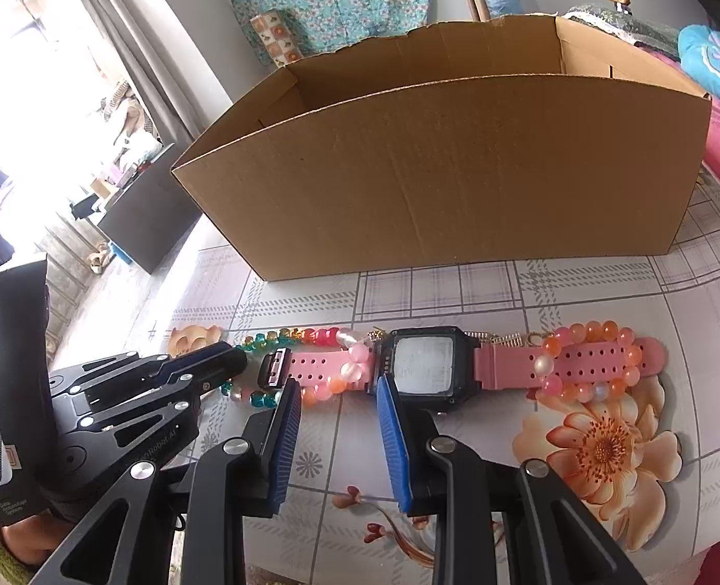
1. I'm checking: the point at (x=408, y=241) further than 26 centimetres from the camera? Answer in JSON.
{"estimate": false}
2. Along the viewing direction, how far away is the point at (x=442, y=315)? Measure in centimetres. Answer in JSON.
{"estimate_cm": 17.2}
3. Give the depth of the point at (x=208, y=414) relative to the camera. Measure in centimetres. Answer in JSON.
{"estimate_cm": 18.0}
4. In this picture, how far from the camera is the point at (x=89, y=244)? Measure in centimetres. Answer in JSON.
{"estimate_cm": 174.1}
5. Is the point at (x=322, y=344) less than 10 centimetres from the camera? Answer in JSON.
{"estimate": false}
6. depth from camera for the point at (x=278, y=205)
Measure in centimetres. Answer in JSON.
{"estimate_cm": 16.8}
